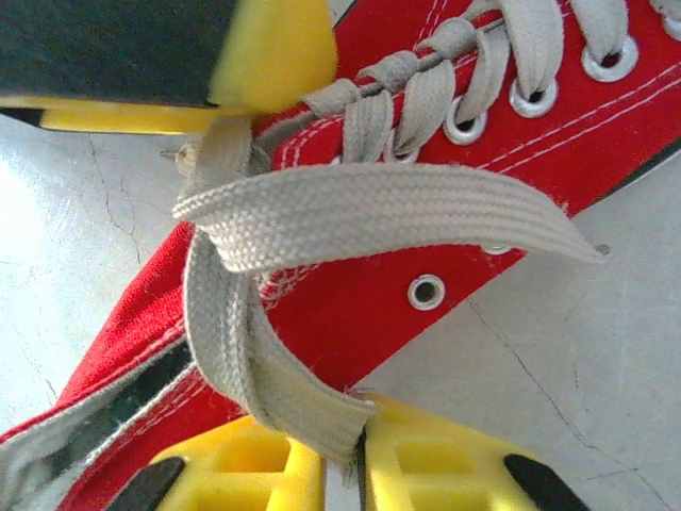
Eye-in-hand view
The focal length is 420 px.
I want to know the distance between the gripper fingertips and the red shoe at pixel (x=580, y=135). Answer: 3.0 in, roughly.
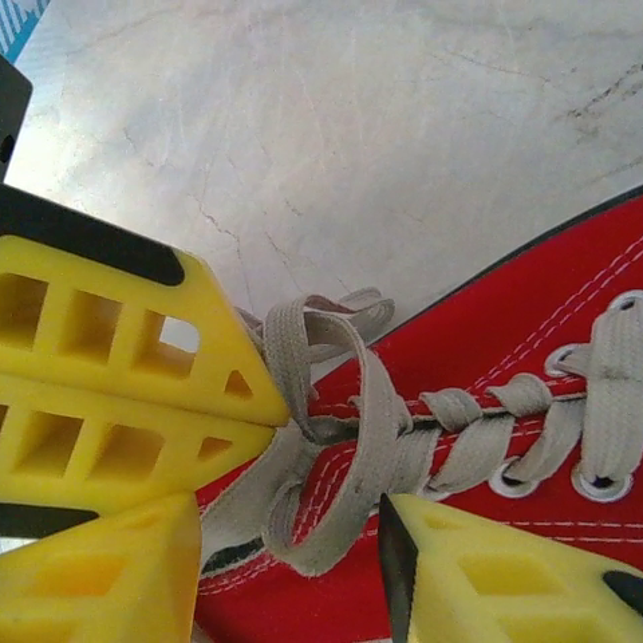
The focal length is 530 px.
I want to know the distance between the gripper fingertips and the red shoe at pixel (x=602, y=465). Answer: 2.3 in, roughly.
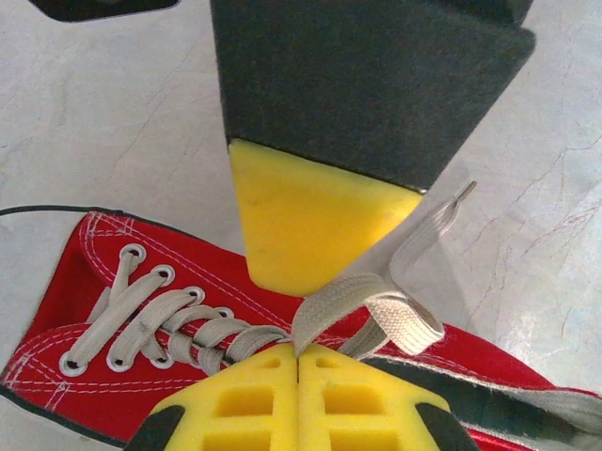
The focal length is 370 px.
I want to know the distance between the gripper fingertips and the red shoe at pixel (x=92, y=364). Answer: 3.5 in, roughly.
